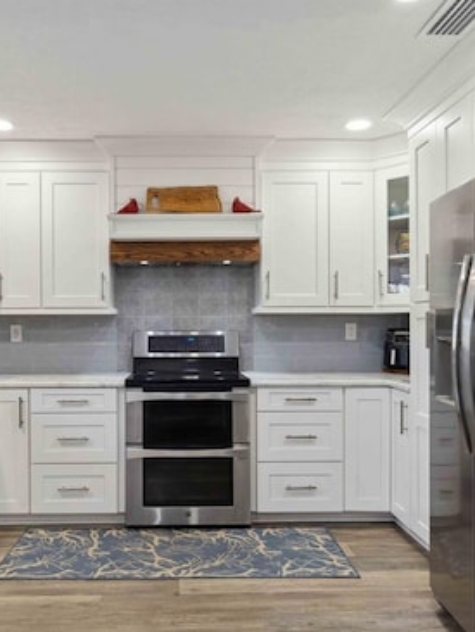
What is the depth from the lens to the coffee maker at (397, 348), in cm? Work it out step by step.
Opposite edges: (396, 328), (395, 372)
True size across the line of sight: about 30.5 cm
Size in pixels = sqrt((396 - 395)^2 + (372 - 328)^2) = 44 px
Focal length: about 550 px
Depth = focal length * true size / size in pixels = 550 * 30.5 / 44 = 381.2 cm
